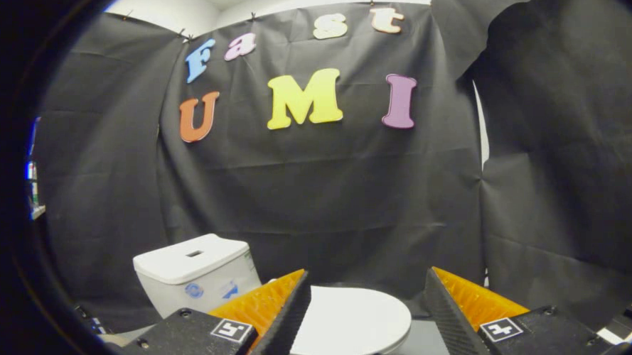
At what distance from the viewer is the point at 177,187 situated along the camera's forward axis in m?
1.266

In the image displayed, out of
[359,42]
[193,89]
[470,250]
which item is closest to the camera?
[470,250]

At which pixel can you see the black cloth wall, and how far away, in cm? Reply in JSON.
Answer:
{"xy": [336, 209], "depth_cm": 111.9}

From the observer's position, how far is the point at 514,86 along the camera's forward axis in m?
0.513

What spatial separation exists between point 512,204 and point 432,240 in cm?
48.4

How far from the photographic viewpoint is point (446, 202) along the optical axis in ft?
3.033

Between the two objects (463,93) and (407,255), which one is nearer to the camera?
(463,93)

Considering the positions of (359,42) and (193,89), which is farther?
(193,89)

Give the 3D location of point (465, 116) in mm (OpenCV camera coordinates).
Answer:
(648, -326, 833)

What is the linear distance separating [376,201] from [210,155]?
38.59 inches

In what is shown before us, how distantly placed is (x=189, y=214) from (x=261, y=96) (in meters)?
0.929

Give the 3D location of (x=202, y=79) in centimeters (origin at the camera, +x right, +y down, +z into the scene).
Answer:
(-79.1, -72.0, 123.0)

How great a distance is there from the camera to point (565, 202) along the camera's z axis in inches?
13.19

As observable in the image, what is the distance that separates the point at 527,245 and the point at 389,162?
0.753 meters

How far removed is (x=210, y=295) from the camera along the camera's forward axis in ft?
1.540

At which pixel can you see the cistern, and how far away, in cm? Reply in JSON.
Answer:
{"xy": [194, 272], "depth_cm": 46.1}

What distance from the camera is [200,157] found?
1.252m

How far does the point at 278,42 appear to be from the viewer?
1138mm

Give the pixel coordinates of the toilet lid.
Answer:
[354,322]

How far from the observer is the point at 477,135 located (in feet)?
2.614
